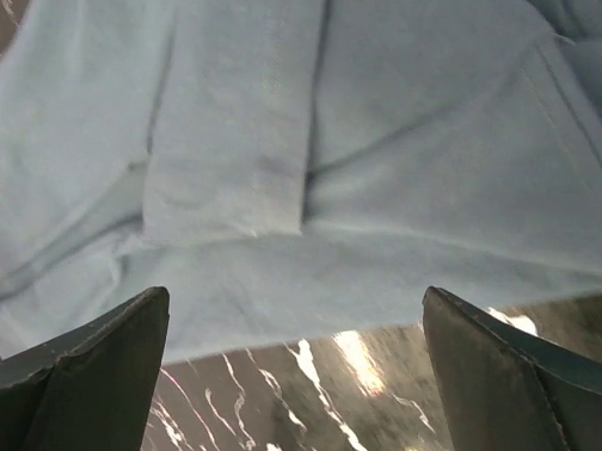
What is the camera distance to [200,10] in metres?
0.215

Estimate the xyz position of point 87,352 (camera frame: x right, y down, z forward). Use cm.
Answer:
(-4.3, 2.6, 9.4)

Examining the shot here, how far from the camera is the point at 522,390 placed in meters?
0.084

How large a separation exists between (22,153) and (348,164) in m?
0.259

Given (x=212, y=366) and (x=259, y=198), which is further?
(x=212, y=366)

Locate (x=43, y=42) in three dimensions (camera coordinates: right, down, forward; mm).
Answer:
(-147, -105, 267)

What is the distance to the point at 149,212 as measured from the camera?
266 mm

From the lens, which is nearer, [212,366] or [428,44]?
[428,44]

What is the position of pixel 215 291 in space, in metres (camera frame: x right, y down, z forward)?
(-0.054, 0.042, 0.294)

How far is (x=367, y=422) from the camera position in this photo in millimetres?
273

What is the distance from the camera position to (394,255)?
0.722ft

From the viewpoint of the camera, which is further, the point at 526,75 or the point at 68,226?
the point at 68,226

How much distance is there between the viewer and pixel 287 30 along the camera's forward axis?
0.204m

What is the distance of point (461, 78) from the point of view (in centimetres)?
17.6

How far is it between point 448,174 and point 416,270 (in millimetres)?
49

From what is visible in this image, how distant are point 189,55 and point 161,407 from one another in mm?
294

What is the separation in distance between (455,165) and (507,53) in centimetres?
4.5

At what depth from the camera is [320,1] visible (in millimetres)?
192

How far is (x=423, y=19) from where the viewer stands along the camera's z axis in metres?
0.174

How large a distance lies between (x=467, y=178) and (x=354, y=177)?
5.1cm

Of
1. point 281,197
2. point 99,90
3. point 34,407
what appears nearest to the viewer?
point 34,407

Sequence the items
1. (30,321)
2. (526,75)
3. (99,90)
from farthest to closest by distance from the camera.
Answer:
1. (30,321)
2. (99,90)
3. (526,75)

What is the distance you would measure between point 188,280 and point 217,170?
0.326 feet
